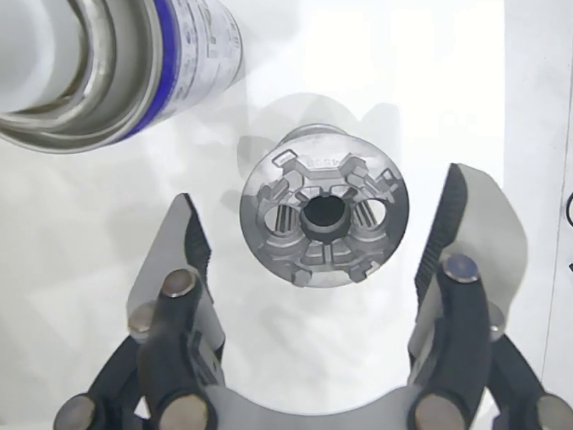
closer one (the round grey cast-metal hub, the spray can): The spray can.
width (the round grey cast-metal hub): 5.4 centimetres.
